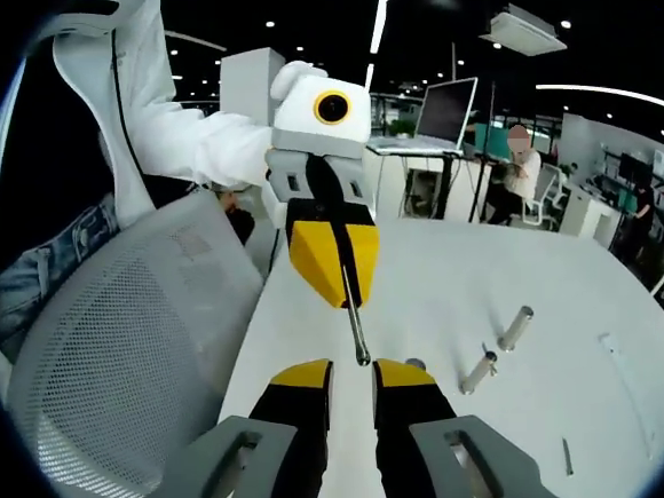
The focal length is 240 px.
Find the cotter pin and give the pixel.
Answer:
(355, 314)

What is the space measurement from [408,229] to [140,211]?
1.652ft

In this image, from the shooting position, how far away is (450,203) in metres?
1.978

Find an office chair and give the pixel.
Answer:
(132, 352)

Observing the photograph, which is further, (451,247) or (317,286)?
(451,247)

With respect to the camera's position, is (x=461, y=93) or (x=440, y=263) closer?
(x=440, y=263)

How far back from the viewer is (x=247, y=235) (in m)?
0.840

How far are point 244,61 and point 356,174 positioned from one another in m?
4.823

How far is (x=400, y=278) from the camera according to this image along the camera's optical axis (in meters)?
0.373

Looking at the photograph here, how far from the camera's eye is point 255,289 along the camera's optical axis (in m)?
0.348

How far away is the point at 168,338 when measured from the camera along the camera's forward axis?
0.207m

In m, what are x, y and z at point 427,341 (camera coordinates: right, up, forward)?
(0.114, -0.111, 0.262)

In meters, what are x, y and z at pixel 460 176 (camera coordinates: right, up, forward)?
(1.098, 0.626, 1.825)

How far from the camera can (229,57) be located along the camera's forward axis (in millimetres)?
3208

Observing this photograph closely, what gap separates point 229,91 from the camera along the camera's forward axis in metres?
3.543

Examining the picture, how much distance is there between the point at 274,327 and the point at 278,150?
0.676 ft

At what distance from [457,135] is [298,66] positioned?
1.953 feet

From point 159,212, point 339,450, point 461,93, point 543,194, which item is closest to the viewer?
point 339,450

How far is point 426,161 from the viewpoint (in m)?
1.745
